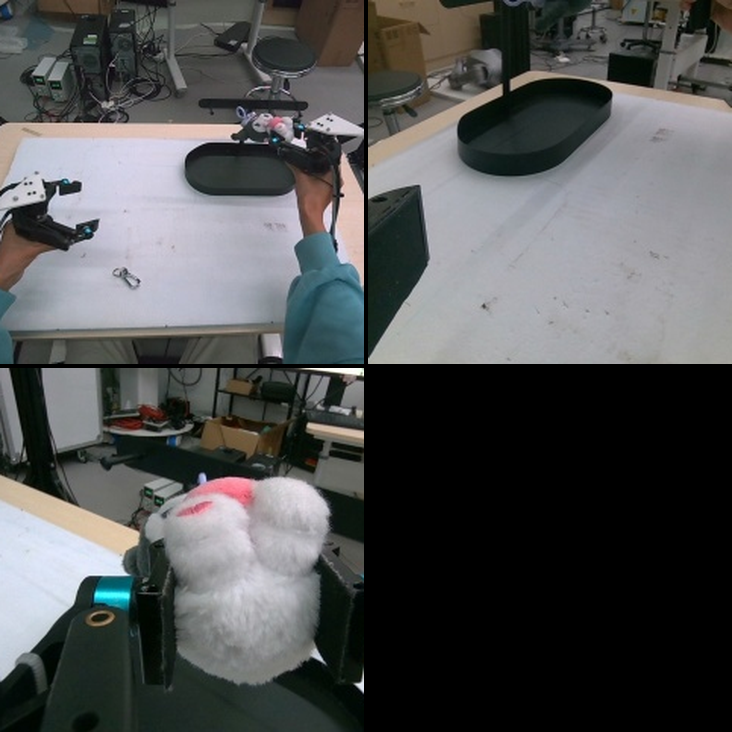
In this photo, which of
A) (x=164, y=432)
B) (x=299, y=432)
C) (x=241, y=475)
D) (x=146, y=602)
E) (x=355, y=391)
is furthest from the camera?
(x=164, y=432)

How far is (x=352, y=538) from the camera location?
0.599 feet

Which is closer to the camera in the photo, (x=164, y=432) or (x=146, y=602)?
(x=146, y=602)

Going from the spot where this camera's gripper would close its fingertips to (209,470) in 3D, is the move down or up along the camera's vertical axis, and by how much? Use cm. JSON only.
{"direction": "up", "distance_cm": 6.0}

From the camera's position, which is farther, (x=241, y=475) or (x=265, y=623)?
(x=241, y=475)

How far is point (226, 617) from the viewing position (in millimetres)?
81

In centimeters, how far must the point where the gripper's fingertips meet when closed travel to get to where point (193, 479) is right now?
13.1

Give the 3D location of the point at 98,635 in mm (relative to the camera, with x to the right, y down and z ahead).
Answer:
(-15, 16, 62)

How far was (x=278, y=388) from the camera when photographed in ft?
8.505

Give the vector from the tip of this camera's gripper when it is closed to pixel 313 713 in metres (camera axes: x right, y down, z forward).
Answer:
(0.095, 0.133, 0.162)

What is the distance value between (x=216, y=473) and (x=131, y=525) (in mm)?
1619

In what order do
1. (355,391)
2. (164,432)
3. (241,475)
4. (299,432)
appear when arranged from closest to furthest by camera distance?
(241,475) < (355,391) < (299,432) < (164,432)

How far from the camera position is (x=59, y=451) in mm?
2373

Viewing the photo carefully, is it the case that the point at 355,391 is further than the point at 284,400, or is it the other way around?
the point at 284,400

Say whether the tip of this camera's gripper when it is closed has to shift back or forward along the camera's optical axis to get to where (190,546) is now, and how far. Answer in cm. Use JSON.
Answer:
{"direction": "back", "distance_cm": 2.7}

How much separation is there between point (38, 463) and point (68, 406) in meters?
1.085

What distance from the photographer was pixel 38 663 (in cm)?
6.6

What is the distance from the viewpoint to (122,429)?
276.8 cm

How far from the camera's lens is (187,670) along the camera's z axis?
304 millimetres

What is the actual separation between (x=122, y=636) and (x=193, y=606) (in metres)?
0.026

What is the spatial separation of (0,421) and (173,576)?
2.152 meters

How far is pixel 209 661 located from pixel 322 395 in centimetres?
297.9

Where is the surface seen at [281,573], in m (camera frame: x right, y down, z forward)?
(0.026, 0.006, 0.084)

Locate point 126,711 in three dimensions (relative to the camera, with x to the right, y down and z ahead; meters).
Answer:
(-0.008, 0.022, 0.046)

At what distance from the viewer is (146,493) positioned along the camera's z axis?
1.863 metres

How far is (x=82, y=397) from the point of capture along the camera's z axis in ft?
7.661

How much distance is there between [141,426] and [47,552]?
8.507 ft
